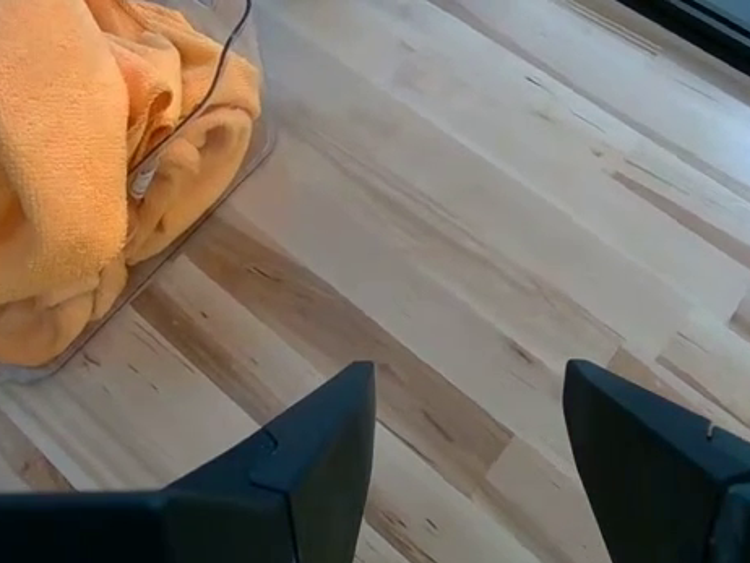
(1) Tell me whether the jaws would still fall short of the cloth at <51, 83> once pushed 22 cm along their axis. Write 1 for yes and 0 for no.
Solution: 0
(2) What's the planar correction from the current tool axis to the cloth at <51, 83>? I need it in cm. Count right and up as positive.
Solution: -17.0, 6.2
